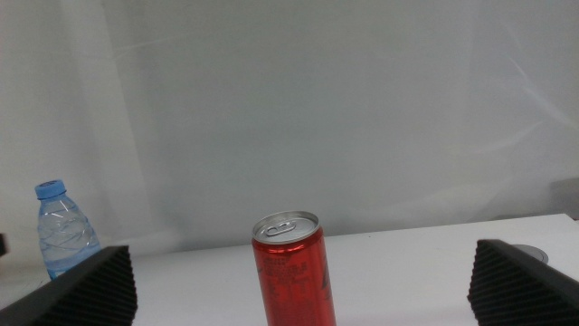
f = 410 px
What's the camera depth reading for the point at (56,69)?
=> Approximately 0.56 metres.
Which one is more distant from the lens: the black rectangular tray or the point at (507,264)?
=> I can't find the black rectangular tray in this picture.
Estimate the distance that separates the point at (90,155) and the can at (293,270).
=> Approximately 0.43 metres.
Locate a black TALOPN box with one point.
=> There isn't a black TALOPN box in this view.
